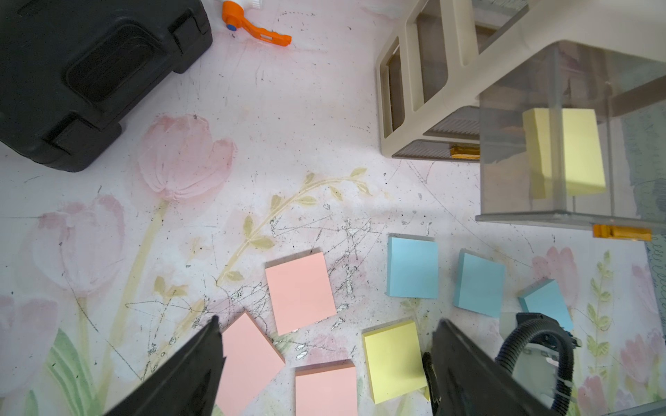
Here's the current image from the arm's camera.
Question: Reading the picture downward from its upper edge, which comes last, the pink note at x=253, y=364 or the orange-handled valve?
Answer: the pink note

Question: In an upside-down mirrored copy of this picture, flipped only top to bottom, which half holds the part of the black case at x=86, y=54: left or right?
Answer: left

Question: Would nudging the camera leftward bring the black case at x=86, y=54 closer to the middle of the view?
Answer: yes

